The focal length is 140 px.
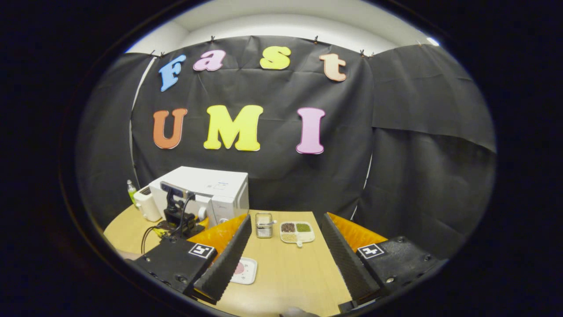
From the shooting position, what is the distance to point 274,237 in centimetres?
55.9

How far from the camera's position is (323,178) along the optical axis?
2.842 feet

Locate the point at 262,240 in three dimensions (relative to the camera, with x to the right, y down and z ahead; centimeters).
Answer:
(-8.8, 38.8, 52.6)

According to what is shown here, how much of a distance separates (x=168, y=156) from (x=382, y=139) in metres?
1.408

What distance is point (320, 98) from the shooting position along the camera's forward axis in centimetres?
75.8

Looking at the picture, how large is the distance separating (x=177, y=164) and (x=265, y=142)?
24.61 inches

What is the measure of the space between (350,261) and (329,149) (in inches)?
32.23

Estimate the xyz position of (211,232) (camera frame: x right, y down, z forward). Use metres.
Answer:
(-0.061, 0.068, 0.095)

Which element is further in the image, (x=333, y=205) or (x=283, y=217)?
(x=333, y=205)

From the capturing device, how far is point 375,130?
0.768 m

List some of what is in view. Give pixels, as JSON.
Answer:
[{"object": "small white plate", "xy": [244, 269]}]

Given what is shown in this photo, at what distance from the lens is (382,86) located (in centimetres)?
61.7

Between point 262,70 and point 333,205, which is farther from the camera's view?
point 333,205

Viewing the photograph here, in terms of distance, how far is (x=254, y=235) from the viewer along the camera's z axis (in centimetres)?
55.6

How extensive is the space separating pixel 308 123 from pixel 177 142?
0.845m

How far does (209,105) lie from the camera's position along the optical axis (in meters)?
0.734

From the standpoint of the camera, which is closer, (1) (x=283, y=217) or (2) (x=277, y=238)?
(2) (x=277, y=238)

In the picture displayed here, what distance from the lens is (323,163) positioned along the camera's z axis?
0.844 m
